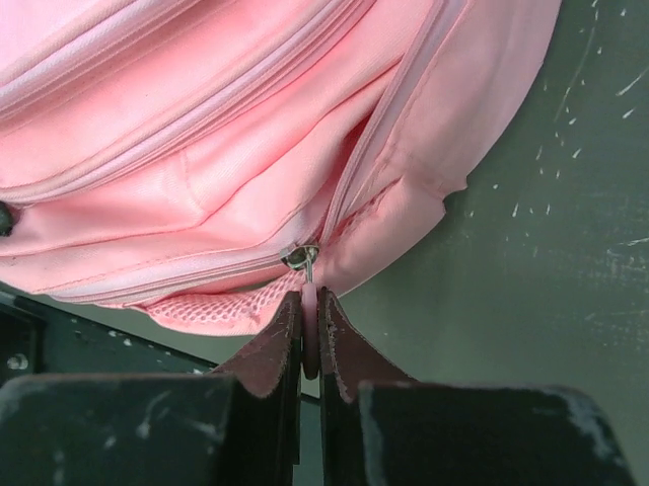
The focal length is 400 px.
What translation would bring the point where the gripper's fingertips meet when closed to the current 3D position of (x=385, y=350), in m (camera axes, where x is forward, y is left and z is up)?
(0.055, -0.035, -0.034)

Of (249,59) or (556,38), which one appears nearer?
(249,59)

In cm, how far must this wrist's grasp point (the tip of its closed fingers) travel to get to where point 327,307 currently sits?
2.6

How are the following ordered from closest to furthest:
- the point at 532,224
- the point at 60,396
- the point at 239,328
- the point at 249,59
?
the point at 60,396, the point at 249,59, the point at 239,328, the point at 532,224

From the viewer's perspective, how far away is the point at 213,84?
4.94 inches

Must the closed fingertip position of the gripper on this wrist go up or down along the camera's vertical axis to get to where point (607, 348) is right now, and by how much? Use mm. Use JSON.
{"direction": "down", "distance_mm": 23}

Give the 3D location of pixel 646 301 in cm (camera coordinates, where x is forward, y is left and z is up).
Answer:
(15.7, -12.9, -2.2)

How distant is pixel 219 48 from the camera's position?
0.410 feet

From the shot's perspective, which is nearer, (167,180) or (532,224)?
(167,180)

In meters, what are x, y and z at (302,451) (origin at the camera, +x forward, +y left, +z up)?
(0.064, 0.003, -0.033)

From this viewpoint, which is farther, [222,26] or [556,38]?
[556,38]

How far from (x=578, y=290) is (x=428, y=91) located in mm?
109

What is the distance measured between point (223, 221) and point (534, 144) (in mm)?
136

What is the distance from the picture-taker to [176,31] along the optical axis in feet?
0.411

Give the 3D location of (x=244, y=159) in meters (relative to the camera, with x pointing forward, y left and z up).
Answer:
(0.132, 0.026, 0.029)

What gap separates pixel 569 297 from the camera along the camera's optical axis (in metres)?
0.168

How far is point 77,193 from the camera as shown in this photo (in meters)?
0.149

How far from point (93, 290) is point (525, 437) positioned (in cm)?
15.4

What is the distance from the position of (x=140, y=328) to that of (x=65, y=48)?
20.3cm

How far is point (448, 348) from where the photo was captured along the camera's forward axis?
0.625ft

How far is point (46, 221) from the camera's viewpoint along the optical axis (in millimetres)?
151

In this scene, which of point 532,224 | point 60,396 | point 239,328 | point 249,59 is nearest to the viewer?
point 60,396

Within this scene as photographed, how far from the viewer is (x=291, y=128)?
5.03 inches

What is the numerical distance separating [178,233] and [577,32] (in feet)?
0.590

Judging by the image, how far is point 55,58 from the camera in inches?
4.90

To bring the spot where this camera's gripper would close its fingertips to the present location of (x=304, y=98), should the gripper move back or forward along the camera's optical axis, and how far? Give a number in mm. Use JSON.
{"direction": "back", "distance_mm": 23}

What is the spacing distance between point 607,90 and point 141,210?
0.190 meters
